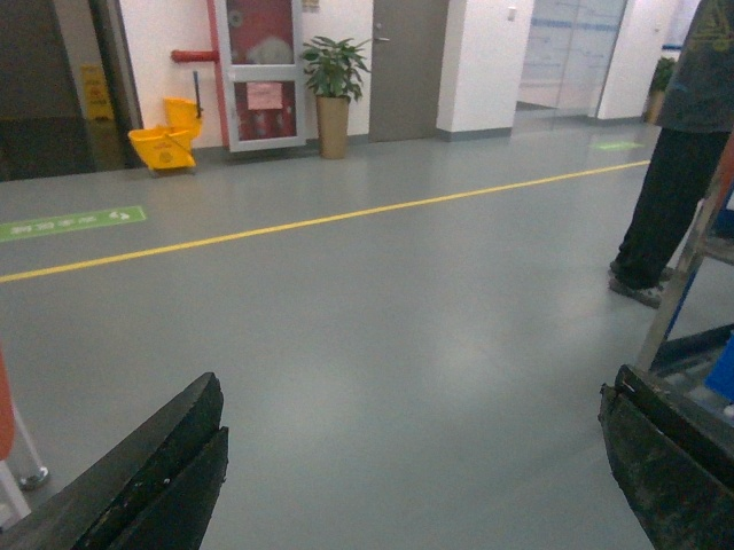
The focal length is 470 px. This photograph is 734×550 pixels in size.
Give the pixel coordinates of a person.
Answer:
[672, 195]

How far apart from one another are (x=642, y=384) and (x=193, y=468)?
0.087 m

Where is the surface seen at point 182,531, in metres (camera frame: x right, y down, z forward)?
(-0.036, 0.045, 0.084)

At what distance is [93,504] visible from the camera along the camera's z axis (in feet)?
0.218

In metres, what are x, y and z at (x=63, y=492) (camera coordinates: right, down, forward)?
(-0.048, 0.031, 0.070)

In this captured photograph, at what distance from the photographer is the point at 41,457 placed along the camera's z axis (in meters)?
1.236

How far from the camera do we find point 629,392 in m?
0.094

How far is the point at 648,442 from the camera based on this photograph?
0.286 feet

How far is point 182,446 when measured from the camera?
8.3cm

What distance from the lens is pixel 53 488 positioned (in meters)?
1.160

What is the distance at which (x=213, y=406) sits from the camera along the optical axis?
9.5cm

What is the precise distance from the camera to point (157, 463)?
0.076 m
